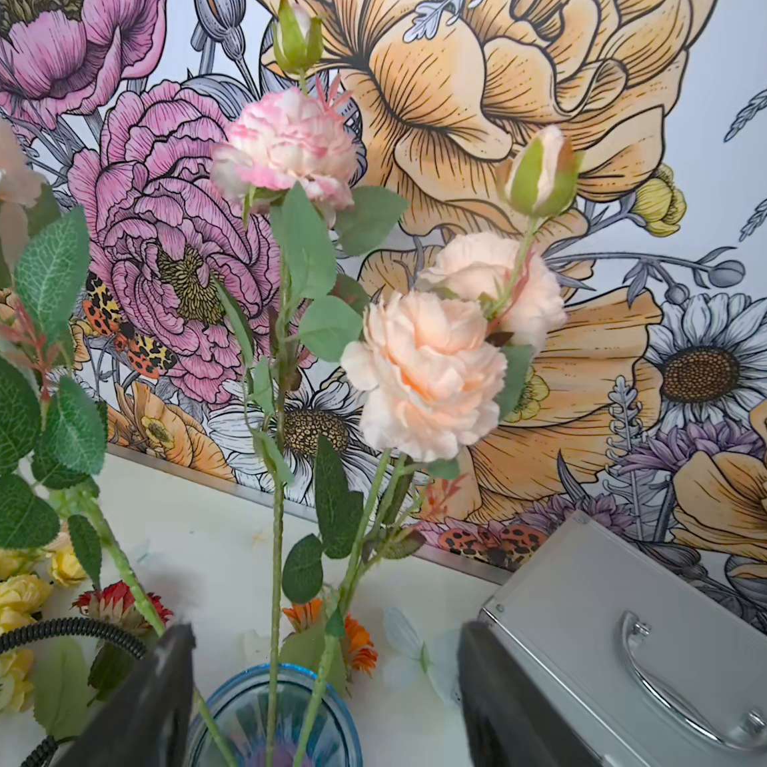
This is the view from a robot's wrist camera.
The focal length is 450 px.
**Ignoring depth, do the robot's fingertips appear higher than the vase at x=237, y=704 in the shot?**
Yes.

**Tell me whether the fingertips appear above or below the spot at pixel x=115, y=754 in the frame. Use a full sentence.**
In the frame, the fingertips are above the spot at pixel x=115, y=754.

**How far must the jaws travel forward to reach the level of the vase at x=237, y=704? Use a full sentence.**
Measured along the approach axis, the fingertips are short of the vase at x=237, y=704 by 9.9cm.

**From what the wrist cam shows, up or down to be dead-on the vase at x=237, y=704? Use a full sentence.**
The gripper, to aim squarely at the vase at x=237, y=704, must move in the image down.

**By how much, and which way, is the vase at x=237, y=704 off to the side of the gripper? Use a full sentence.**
The side-to-side move that centers the gripper on the vase at x=237, y=704 is 5.5cm left.

